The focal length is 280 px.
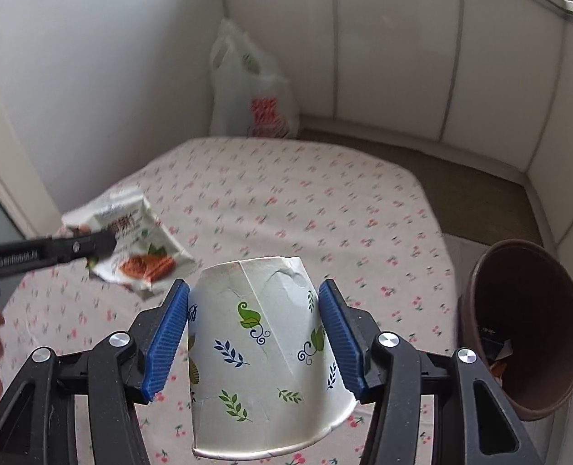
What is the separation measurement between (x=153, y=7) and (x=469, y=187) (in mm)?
1119

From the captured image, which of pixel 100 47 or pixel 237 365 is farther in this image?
pixel 100 47

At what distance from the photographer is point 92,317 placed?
0.930ft

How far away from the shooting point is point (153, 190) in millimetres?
452

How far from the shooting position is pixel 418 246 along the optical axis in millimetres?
353

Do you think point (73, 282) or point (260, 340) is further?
point (73, 282)

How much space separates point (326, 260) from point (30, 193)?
473 millimetres

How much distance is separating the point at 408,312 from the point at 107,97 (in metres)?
0.714

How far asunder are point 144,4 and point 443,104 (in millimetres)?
937

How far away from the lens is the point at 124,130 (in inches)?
22.99

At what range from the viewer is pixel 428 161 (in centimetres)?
91.5

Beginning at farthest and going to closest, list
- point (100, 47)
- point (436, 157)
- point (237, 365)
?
point (436, 157) > point (100, 47) > point (237, 365)

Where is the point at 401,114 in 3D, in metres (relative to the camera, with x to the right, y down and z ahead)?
(0.405, -0.396, 0.848)

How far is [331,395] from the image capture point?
10.0 cm

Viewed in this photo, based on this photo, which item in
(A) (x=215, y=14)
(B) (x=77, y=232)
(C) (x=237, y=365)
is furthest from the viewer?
(A) (x=215, y=14)

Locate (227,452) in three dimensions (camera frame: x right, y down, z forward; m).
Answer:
(-0.019, 0.082, 0.078)

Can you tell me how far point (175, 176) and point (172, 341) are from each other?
44.3 cm

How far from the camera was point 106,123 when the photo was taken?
0.523 m

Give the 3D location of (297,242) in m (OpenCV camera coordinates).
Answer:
(0.014, 0.012, 0.364)

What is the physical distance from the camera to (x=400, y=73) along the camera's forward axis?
74.1 cm

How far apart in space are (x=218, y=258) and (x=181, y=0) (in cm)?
76.5

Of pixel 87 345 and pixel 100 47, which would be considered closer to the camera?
pixel 87 345

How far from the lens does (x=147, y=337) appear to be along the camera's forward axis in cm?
7.7
